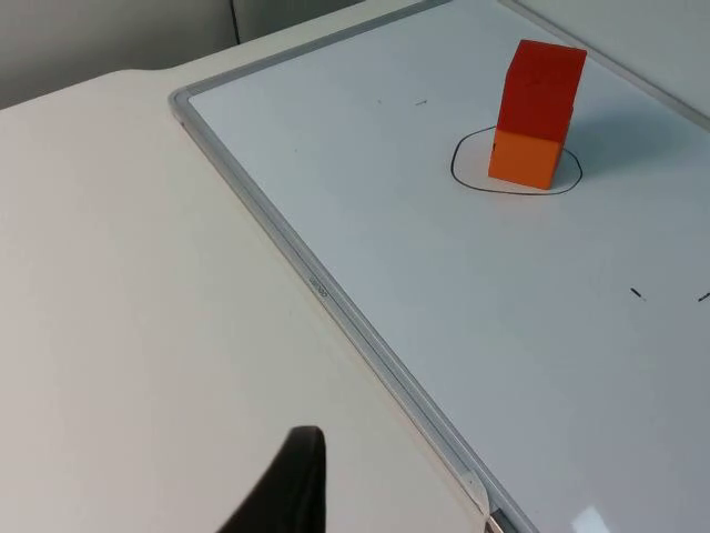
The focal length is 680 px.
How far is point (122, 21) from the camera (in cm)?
71.8
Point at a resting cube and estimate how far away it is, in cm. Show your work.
Pixel: (544, 74)
Endpoints: (518, 182), (551, 45)
Size in the image = sqrt((551 - 518)^2 + (182 - 45)^2) = 141 px
Real size: about 10.6 cm
Depth = focal length * real size / size in the image = 680 * 10.6 / 141 = 51.1 cm
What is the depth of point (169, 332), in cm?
48.0
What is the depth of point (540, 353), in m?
0.454
